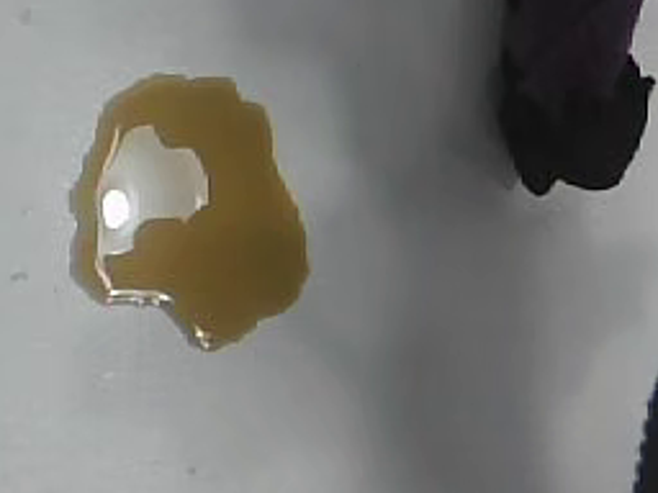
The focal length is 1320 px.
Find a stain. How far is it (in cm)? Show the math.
Location: (186, 214)
Endpoints: (190, 80), (190, 340)
Span in pixels = 340 - 80 = 260 px
Real span ≈ 6.9 cm
Depth = focal length × real span / span in pixels = 1320 × 6.9 / 260 = 35.0 cm
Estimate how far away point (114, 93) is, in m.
0.337
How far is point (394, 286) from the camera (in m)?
0.400
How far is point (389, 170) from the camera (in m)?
0.398
